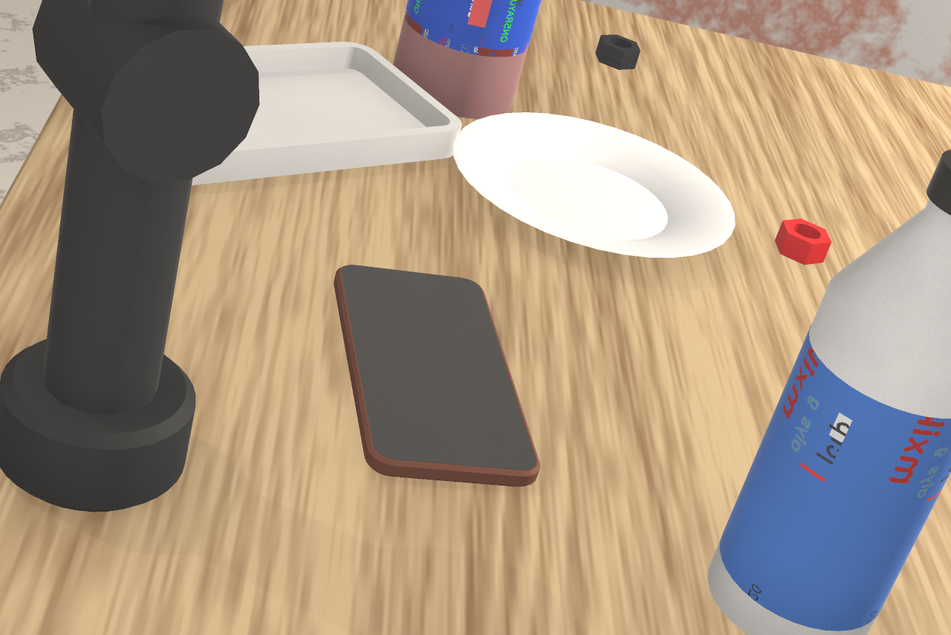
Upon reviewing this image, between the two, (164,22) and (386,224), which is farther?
(386,224)

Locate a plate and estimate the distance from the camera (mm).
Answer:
(594, 184), 855 mm

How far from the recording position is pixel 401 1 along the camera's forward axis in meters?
1.04

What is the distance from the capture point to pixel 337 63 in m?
0.91

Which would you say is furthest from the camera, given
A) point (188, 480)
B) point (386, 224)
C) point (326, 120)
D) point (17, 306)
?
point (326, 120)

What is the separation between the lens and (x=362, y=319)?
2.198 ft

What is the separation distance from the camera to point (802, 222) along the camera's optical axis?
0.86 metres

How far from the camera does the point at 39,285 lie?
646 millimetres

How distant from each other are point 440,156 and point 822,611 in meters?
0.38

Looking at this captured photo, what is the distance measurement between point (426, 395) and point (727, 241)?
27.6cm

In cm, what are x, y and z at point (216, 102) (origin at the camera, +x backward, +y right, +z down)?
(-46.8, -7.9, -6.6)

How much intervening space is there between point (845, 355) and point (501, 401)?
0.17 m

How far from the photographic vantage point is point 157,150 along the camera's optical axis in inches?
18.36

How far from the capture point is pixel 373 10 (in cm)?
101.0

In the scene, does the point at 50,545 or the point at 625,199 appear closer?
the point at 50,545

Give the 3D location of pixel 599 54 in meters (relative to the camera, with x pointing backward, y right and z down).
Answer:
(-1.032, 0.084, -0.177)

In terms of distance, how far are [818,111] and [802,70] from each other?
76 mm

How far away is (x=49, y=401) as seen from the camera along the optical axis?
0.53 meters
